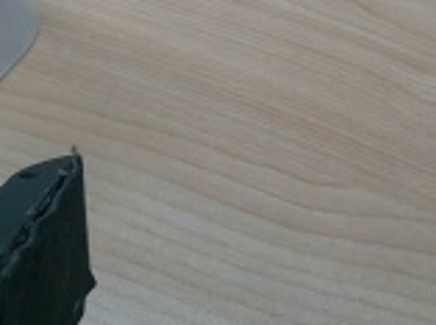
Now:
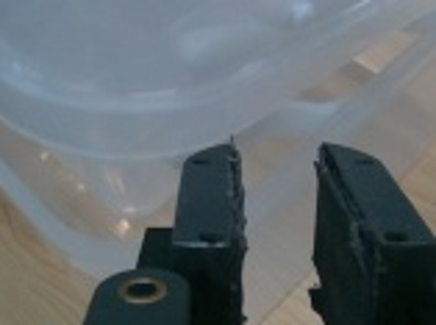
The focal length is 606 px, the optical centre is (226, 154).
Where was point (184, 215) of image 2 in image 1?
on the gripper
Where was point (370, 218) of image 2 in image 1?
on the gripper
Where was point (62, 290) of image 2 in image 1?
out of view
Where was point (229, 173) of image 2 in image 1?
on the gripper
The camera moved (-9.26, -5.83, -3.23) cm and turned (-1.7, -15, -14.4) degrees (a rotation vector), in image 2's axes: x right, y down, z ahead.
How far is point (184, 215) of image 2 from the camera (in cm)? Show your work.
Same point in image 1: it moves with the camera, so can't triangulate
Estimated depth: about 8.5 cm
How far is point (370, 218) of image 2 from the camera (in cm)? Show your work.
Same point in image 1: it moves with the camera, so can't triangulate
Estimated depth: about 8.2 cm
